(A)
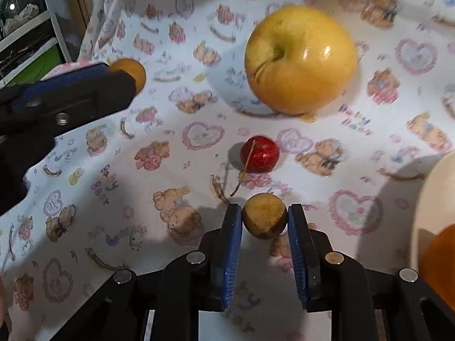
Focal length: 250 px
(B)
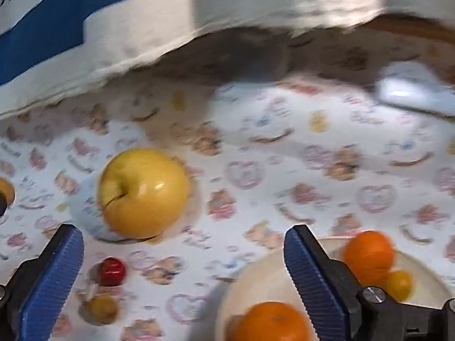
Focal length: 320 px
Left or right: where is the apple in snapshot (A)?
right
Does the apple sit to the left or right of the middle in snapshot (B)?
left
